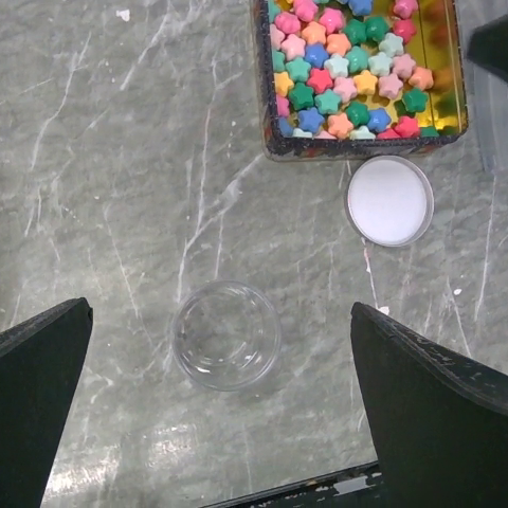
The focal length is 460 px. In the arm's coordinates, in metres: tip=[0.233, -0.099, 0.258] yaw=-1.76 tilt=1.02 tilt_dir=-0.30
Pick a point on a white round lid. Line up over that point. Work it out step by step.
White round lid: at (388, 189)
Spot straight below the gripper: (178, 312)
Offset right in the image: about 0.192 m
Offset up in the image: about 0.116 m
Image right, in the arm's axes = (cos(yaw), sin(yaw)) = (cos(-1.76), sin(-1.76)) = (-0.188, -0.982)
Image up, in the arm's axes = (-sin(yaw), cos(yaw)) = (0.982, -0.188)
Move = offset right * image right + offset up * image up = 0.192 * (-0.188, -0.982) + 0.116 * (0.982, -0.188) = (0.078, -0.210) m
Goal = tip + move = (0.233, -0.099) + (0.078, -0.210) = (0.311, -0.309) m
Distance to move = sqrt(0.078^2 + (-0.210)^2) = 0.224 m
Lined up to begin with (within 0.02 m)? 0.224 >= 0.02, so no
